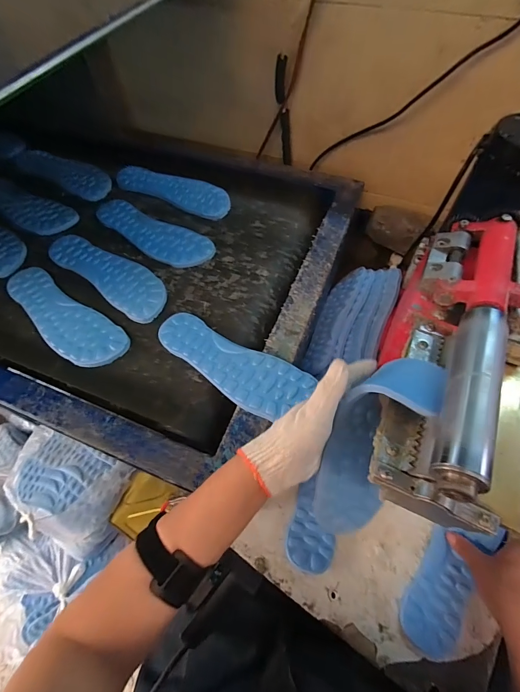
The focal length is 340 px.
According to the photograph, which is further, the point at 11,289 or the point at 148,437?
the point at 11,289

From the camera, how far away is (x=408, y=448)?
295 mm

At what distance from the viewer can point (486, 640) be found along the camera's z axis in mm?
392

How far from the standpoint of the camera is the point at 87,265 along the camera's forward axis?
557 millimetres

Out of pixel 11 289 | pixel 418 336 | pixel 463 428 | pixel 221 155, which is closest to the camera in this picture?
pixel 463 428

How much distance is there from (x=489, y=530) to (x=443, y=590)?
0.712 feet

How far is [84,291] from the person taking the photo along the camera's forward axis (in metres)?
0.529

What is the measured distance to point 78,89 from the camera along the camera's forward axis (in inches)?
25.82

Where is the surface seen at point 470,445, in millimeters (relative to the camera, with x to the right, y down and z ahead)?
(154, 73, 250)

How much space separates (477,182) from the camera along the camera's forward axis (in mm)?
423

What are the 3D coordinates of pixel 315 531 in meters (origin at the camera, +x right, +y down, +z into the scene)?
(0.072, 0.239, 0.438)

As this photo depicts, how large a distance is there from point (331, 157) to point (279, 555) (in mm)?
669

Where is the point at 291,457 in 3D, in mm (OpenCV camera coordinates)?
(27, 98, 299)

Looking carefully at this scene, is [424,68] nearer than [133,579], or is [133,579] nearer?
[133,579]

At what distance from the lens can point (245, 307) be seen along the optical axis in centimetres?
50.8

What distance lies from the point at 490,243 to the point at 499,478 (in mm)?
236

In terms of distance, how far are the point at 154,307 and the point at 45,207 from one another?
1.022 feet

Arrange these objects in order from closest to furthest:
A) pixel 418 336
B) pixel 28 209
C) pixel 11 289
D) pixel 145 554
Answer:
pixel 145 554
pixel 418 336
pixel 11 289
pixel 28 209

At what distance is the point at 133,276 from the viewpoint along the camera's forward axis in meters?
0.539

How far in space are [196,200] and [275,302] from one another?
262 millimetres

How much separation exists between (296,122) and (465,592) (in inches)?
29.36

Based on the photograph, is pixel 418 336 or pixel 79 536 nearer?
pixel 418 336

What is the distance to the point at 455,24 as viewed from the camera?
43.9 centimetres
